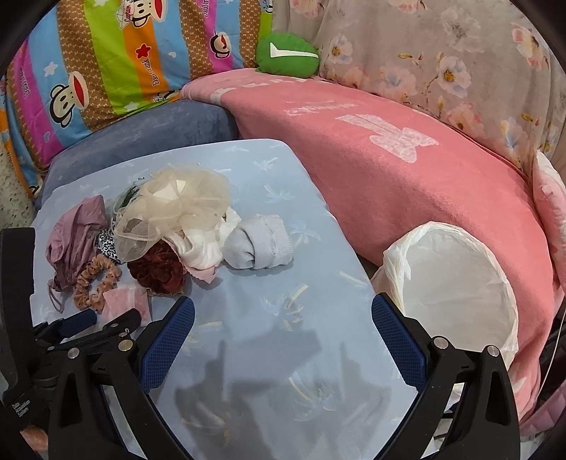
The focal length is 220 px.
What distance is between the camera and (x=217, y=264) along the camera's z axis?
219 millimetres

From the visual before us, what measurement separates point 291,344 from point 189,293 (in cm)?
11.0

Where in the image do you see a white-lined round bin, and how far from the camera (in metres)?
(456, 283), 0.298 metres

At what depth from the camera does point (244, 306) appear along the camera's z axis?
7.69 inches

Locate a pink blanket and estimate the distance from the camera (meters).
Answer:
[389,159], 0.344 meters

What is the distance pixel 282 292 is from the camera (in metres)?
0.209

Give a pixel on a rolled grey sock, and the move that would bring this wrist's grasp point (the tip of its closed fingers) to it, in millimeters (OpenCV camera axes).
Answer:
(258,248), offset (-24, -27, 69)

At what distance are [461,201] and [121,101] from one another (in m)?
1.136

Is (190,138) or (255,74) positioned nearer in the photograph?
(190,138)

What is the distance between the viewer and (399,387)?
0.473 ft

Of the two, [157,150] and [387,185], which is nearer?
[387,185]

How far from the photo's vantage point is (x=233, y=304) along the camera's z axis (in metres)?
0.197

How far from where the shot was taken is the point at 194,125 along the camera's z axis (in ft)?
1.957

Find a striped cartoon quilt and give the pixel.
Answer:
(106, 57)

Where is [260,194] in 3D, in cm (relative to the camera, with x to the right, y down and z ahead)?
(-3.5, -6.3, 31.0)

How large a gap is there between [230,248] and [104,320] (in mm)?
164

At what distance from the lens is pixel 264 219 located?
21.7cm

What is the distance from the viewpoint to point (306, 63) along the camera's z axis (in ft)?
2.917

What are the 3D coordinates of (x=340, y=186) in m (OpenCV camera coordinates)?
(0.117, -0.106, 0.437)

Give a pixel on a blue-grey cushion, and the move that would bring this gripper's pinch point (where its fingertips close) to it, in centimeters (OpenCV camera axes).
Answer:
(152, 131), offset (-41.1, -36.7, 40.4)

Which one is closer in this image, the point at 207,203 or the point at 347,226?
the point at 207,203

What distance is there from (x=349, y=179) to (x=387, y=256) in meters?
0.228

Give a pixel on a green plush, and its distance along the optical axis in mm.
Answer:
(287, 53), 845 mm
